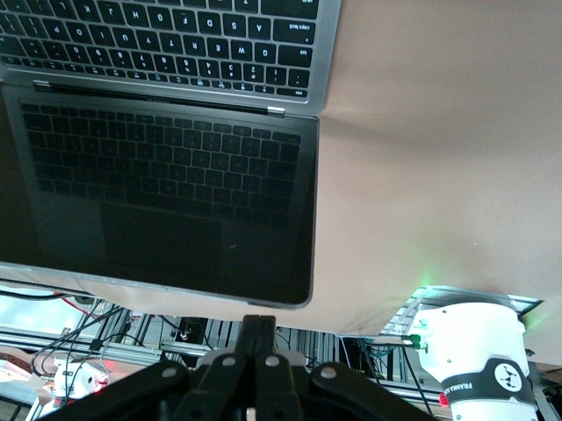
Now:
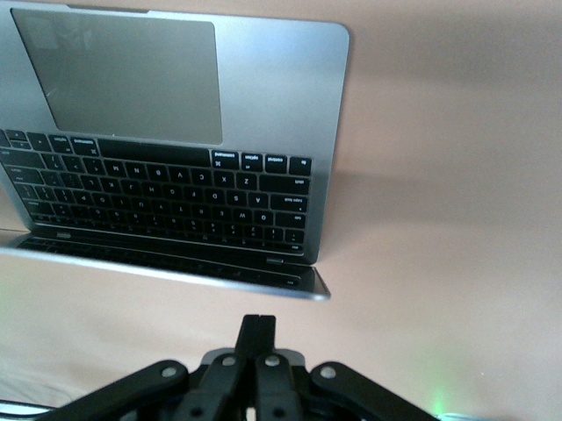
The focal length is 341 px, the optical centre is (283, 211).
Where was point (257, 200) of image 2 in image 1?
[258, 28]
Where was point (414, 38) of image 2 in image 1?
out of view
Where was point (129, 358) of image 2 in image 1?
hidden
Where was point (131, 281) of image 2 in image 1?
hidden
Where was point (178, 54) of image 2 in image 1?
out of view
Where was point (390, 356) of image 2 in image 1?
[387, 226]
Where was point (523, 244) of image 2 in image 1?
[546, 87]
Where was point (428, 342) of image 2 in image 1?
[428, 210]
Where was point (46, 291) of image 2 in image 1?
hidden
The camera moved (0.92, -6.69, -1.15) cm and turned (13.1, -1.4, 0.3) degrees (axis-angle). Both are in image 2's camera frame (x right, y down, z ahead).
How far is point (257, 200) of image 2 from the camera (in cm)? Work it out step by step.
Same point in image 1: (258, 28)
Lens distortion: small
Without the rotation = (258, 28) rotated by (-13.1, 1.4, -0.3) degrees = (268, 119)
Parallax in y = 119 - 200 = -81 px
Pixels from centre = 119 - 211 = -92 px
Depth = (focal length · move down - pixels from centre · move ahead) / parallax = (341 · (-6.69) - (-92) · (-1.15)) / (-81) = (-2281.29 - 105.8) / (-81) = -2387.09 / (-81) = 29.5 cm
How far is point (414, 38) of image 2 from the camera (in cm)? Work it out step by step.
Same point in image 1: out of view, so can't triangulate
Depth by eye ≈ 20.9 cm
